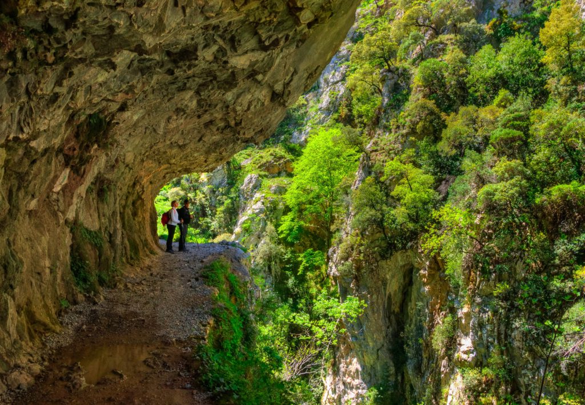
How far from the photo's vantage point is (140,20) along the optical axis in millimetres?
4688

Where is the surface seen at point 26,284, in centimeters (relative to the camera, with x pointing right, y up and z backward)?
(-394, -122, -562)

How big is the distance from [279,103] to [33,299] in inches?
280

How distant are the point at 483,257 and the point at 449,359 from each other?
435 centimetres

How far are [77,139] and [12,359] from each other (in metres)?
3.80

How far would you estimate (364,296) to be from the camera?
2033cm

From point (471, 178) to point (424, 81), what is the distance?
8852 mm

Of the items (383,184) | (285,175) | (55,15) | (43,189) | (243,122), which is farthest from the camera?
(285,175)

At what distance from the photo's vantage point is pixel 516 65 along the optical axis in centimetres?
1941

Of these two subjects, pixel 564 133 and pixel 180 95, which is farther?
pixel 564 133

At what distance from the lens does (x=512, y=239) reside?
539 inches

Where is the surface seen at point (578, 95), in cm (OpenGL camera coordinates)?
(1165, 436, -1545)

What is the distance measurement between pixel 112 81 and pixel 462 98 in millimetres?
20082

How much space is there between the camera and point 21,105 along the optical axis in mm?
4551

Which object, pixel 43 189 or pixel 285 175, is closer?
pixel 43 189

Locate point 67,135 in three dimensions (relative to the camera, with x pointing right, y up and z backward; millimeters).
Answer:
(-3759, 1122, -6344)

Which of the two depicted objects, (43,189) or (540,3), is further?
(540,3)

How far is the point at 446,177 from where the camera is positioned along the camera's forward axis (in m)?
18.5

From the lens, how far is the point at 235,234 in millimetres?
32250

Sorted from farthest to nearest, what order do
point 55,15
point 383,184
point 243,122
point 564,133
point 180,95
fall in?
point 383,184
point 564,133
point 243,122
point 180,95
point 55,15

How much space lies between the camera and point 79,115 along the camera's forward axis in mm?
6098

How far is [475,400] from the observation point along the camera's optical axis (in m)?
13.1

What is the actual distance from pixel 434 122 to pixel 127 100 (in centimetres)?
1742
